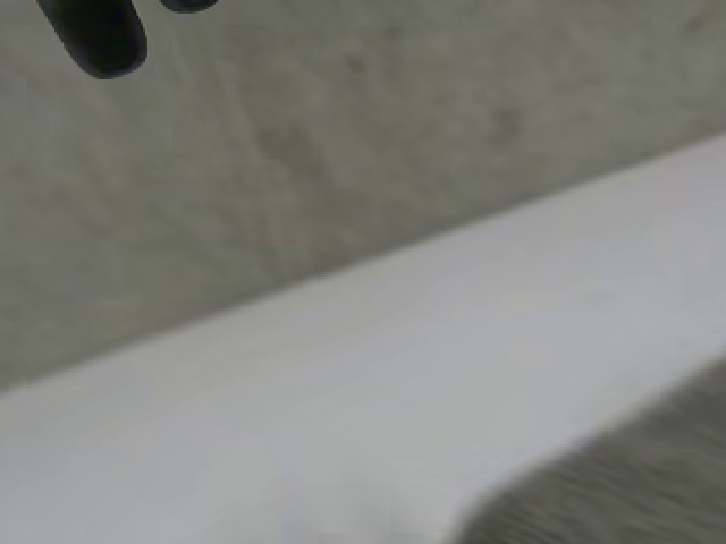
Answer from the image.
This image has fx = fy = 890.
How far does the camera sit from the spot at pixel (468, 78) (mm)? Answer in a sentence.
Looking through the camera, the spot at pixel (468, 78) is about 719 mm away.
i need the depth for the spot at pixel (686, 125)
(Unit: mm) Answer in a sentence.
Looking through the camera, the spot at pixel (686, 125) is about 786 mm away.
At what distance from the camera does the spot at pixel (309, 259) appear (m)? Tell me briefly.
The spot at pixel (309, 259) sits 0.711 m from the camera.
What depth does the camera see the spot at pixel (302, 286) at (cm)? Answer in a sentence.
The spot at pixel (302, 286) is at a depth of 70.0 cm.
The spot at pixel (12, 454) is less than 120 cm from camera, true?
Yes.
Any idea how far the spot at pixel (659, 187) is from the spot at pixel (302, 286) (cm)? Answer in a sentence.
Measured in 3D, the distance from the spot at pixel (659, 187) to the spot at pixel (302, 286) is 29.3 cm.
